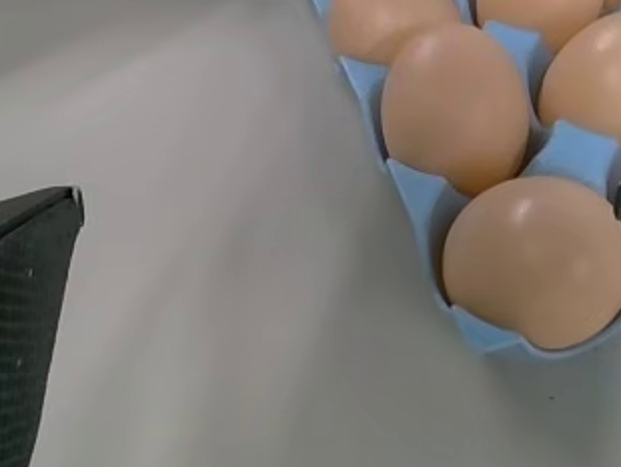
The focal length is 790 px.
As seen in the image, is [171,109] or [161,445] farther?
[171,109]

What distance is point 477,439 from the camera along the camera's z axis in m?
0.188

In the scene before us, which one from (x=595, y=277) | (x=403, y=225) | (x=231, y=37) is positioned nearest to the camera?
(x=595, y=277)

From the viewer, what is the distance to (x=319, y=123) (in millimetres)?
268

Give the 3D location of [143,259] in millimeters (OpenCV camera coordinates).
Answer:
(-48, 7, 229)

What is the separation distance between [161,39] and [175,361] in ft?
0.495

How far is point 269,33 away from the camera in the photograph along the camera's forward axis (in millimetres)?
306

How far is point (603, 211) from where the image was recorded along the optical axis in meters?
0.180

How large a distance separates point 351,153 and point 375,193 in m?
0.020

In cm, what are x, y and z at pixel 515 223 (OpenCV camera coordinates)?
(4.6, -0.3, 17.9)

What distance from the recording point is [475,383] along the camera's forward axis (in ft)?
0.649

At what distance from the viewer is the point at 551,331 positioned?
174 millimetres

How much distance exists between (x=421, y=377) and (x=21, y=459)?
0.128 meters

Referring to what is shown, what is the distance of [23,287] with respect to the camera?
0.085 m

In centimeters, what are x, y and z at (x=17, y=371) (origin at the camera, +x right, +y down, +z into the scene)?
(-3.0, 1.4, 8.3)

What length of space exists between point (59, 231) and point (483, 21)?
0.629 feet

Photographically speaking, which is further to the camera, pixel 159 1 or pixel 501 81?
pixel 159 1

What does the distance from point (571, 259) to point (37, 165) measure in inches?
6.83

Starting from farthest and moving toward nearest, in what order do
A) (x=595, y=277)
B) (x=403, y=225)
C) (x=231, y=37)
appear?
(x=231, y=37) → (x=403, y=225) → (x=595, y=277)

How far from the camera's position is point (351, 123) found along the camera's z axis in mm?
268

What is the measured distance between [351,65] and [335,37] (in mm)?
15

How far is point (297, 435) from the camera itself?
7.52 inches

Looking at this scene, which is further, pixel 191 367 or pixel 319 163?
pixel 319 163
